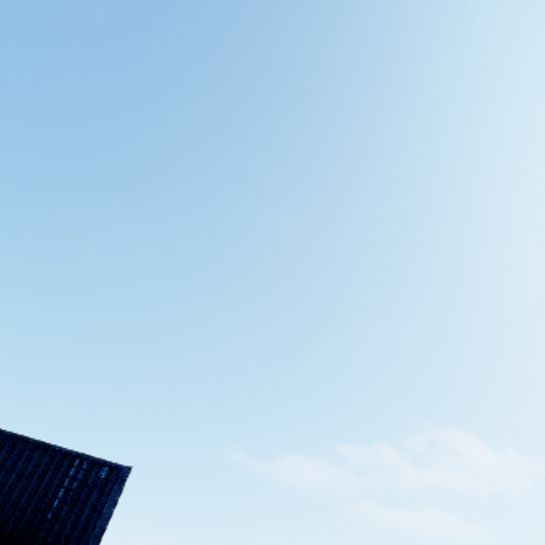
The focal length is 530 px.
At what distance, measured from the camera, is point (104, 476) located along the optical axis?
16.3 metres

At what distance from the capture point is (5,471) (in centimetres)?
1586

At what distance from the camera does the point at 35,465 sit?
16.1m

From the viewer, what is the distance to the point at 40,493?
15811mm

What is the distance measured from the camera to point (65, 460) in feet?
53.4

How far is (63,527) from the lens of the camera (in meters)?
15.6

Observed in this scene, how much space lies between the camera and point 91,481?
1620 centimetres
